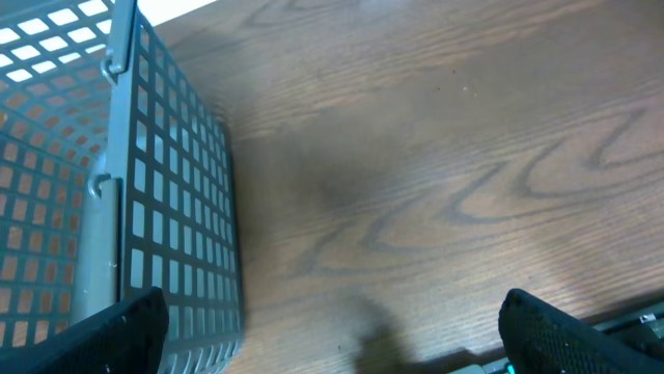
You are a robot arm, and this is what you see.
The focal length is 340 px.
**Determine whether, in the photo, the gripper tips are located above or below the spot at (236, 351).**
In the photo, the gripper tips are above the spot at (236, 351).

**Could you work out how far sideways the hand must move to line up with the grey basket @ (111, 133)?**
6.1 inches left, approximately.

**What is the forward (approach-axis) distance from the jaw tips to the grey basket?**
Something like 6.0 inches.

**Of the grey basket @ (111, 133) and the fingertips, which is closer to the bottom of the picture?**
The fingertips are closer to the bottom edge than the grey basket @ (111, 133).

